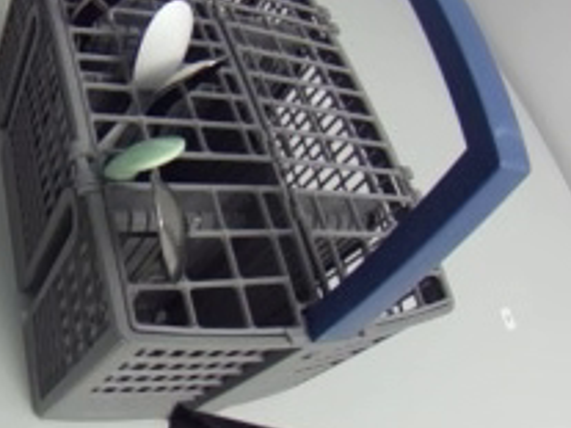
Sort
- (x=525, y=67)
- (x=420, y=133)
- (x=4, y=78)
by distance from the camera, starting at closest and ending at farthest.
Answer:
(x=4, y=78), (x=420, y=133), (x=525, y=67)

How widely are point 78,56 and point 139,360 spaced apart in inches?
4.50

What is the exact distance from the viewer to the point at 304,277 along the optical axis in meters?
0.218

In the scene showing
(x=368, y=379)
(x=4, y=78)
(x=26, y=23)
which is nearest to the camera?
(x=26, y=23)

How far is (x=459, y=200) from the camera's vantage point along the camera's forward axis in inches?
6.62

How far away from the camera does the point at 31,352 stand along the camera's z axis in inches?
9.98

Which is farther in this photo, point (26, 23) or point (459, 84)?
point (26, 23)

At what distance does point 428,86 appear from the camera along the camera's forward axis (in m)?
0.615

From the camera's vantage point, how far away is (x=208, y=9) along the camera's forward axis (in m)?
0.273

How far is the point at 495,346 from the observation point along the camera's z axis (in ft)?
1.521

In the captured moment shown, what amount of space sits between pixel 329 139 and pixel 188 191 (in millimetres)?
87

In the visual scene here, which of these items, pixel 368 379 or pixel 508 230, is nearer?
pixel 368 379

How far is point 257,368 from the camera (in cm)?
23.8

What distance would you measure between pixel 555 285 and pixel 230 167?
1.485 ft

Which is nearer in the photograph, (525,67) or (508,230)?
(508,230)

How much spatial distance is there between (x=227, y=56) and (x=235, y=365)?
0.126m

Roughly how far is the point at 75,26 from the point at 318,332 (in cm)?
14.8

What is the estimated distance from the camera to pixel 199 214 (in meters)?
0.210

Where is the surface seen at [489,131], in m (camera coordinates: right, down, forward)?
(0.054, -0.021, 0.157)

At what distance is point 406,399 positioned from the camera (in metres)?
0.383

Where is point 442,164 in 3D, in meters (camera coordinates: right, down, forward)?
(0.142, -0.044, 0.547)

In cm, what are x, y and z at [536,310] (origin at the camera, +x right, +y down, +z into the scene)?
(23.0, 7.8, 52.6)

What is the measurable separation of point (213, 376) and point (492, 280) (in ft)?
1.110
